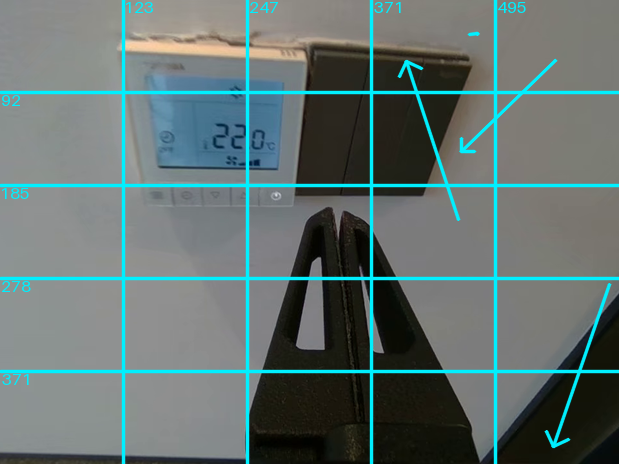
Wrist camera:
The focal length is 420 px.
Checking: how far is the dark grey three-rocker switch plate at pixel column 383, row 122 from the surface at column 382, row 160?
roughly 24 mm
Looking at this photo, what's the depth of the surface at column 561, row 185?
roughly 295 mm
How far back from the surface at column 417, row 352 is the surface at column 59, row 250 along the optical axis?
roughly 176 mm
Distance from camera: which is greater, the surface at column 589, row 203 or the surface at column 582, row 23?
the surface at column 589, row 203
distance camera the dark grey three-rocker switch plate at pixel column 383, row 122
roughly 211 mm
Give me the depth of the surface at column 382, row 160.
roughly 228 mm
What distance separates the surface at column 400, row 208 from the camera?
roughly 280 mm
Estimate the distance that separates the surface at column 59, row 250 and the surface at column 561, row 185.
roughly 340 mm
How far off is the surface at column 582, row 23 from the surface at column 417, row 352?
roughly 231 mm
